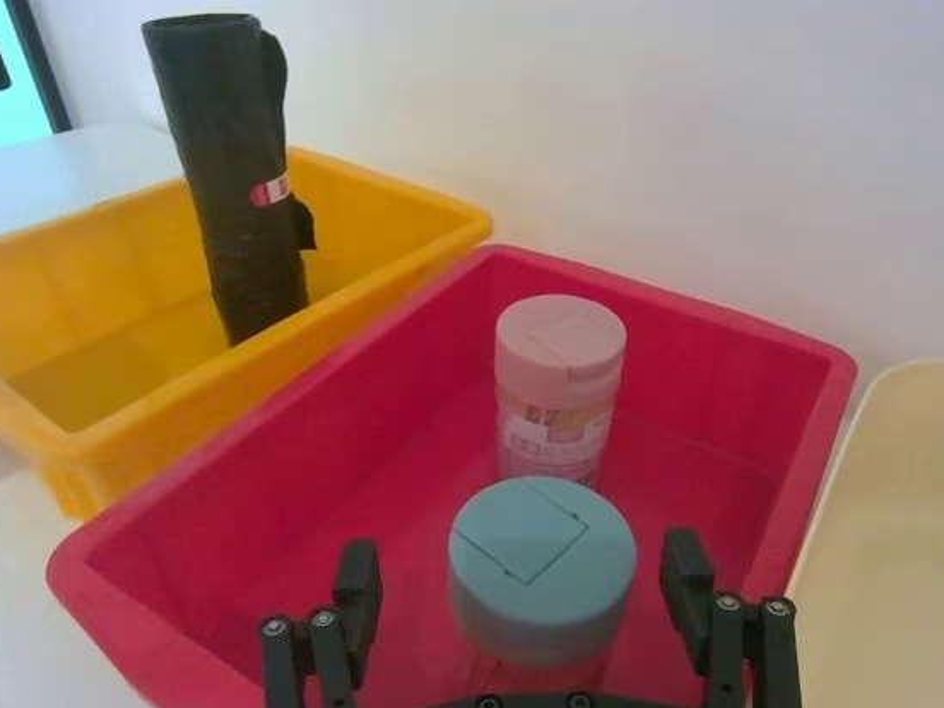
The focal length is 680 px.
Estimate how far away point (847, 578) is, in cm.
26.5
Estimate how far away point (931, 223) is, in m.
0.293
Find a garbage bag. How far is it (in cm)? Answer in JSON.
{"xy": [230, 173], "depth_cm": 29.7}
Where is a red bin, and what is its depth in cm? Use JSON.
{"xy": [187, 584], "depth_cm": 22.1}
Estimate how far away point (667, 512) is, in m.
0.290
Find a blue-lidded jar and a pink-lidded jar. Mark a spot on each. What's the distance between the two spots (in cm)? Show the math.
Blue-lidded jar: pixel (542, 563), depth ≈ 16.9 cm
Pink-lidded jar: pixel (558, 392), depth ≈ 24.0 cm
Gap in the image plane ≈ 4.6 cm
Depth gap = 24.0 - 16.9 = 7.1 cm
Distance = √(gap in the image plane² + depth gap²) = √(4.6² + 7.1²) = 8.5 cm
